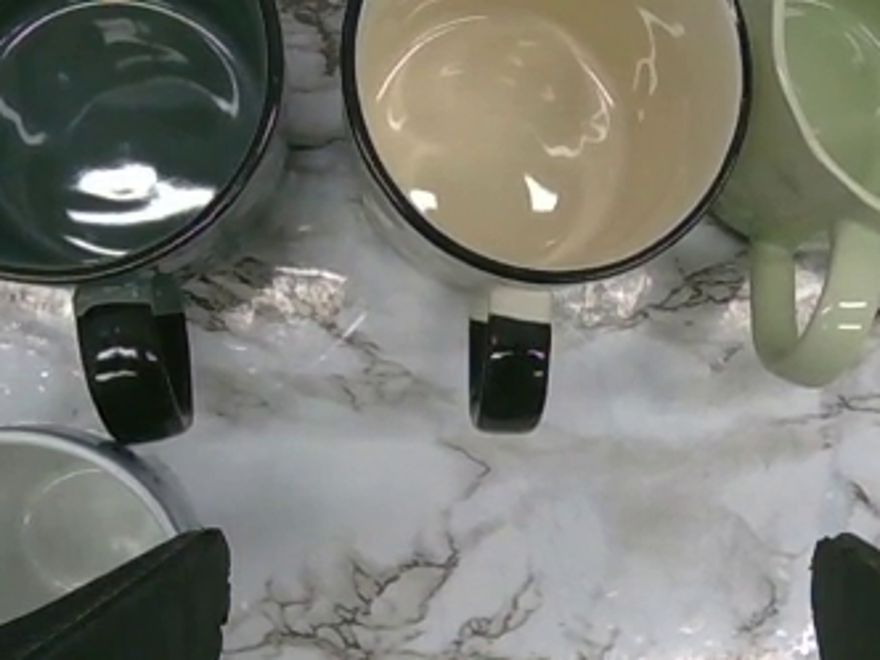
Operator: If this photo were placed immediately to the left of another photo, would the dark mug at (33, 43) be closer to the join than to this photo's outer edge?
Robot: No.
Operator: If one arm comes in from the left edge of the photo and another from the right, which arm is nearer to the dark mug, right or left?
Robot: Left.
